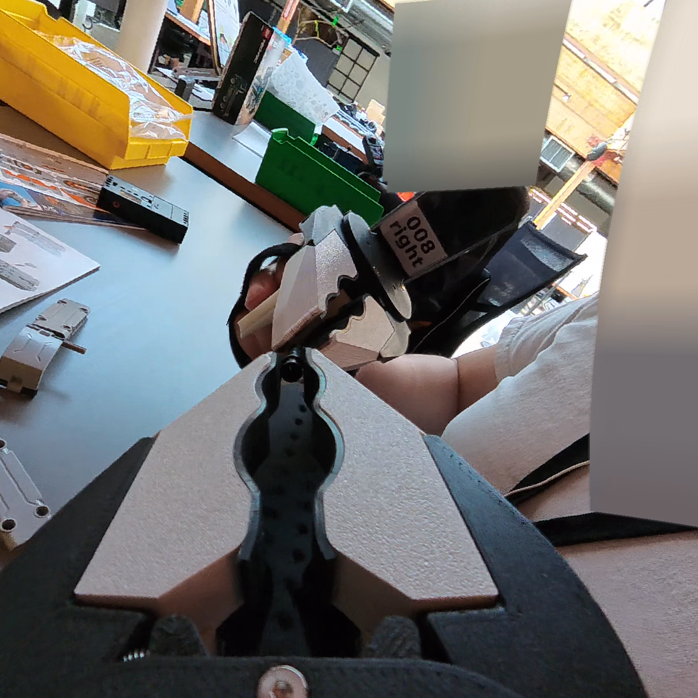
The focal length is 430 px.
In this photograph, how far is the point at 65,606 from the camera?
0.054 meters

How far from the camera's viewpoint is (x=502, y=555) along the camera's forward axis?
0.070 m

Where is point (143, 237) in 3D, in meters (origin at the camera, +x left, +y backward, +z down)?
(0.254, -0.514, -0.132)

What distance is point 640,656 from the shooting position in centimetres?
19.0

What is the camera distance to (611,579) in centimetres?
22.1

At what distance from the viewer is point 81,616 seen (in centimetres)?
5.4

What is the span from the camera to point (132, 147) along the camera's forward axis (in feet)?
1.977

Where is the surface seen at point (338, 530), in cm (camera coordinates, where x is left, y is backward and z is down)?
(0.2, -7.2, 3.2)

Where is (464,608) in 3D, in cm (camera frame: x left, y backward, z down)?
(-1.6, -6.2, 3.9)

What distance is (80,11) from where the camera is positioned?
13.114ft

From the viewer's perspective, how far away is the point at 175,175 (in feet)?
2.469

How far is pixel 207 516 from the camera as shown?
2.80 inches

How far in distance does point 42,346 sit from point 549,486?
1.099 feet

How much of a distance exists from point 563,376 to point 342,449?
0.927ft

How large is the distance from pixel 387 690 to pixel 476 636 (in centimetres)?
1.7
